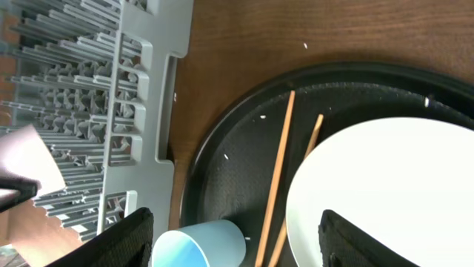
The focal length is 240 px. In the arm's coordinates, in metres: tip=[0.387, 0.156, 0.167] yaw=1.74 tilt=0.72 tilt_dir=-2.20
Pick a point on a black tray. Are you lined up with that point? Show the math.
Black tray: pixel (356, 92)
Spot straight below the gripper: (324, 178)
Gap right in the image ≈ 0.031 m
Gap up in the image ≈ 0.083 m
Image right, in the arm's axes = (cos(yaw), sin(yaw)) = (cos(1.74), sin(1.74)) = (-0.168, 0.986)
Image up, in the arm's axes = (-sin(yaw), cos(yaw)) = (-0.986, -0.168)
Move = gap right × image right + gap up × image up = 0.031 × (-0.168, 0.986) + 0.083 × (-0.986, -0.168) = (-0.087, 0.017) m
Target = tip + move = (0.387, 0.156) + (-0.087, 0.017) = (0.300, 0.173) m
Distance to move = √((-0.087)² + 0.017²) = 0.089 m
Lined up (within 0.02 m)? 0.089 ≥ 0.02, so no
